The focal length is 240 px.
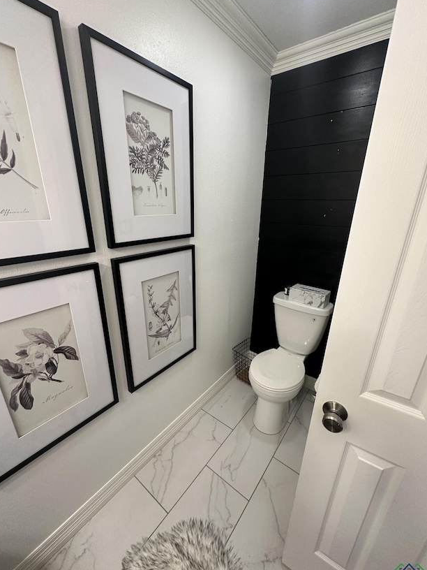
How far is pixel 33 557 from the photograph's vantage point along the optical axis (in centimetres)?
99

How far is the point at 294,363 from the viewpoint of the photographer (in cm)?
165

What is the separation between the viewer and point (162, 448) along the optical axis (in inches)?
60.1

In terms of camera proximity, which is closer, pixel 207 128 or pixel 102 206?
pixel 102 206

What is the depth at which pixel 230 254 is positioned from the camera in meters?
1.72

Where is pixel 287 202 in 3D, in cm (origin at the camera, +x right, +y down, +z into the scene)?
(56, -62, 181)

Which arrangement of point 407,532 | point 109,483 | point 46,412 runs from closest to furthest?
1. point 407,532
2. point 46,412
3. point 109,483

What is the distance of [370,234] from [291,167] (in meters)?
1.42

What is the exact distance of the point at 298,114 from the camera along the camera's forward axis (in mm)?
1644

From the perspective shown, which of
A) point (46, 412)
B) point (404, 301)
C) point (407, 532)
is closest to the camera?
point (404, 301)

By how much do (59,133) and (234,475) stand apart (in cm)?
182

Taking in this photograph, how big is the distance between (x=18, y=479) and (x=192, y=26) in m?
2.03

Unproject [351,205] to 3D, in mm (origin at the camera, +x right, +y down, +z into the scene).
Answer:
(910, -520, 1577)

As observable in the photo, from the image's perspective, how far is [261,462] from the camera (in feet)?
4.79

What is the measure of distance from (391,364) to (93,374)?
42.3 inches

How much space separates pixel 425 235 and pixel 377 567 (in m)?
1.07

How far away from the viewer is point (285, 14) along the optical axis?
50.3 inches

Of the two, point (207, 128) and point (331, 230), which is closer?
point (207, 128)

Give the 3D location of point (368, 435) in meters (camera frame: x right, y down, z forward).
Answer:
(0.44, 0.43, 0.68)

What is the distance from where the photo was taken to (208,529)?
1.15 meters

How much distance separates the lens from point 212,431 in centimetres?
165

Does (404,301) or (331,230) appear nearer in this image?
(404,301)

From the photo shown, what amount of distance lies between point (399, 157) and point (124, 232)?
92cm
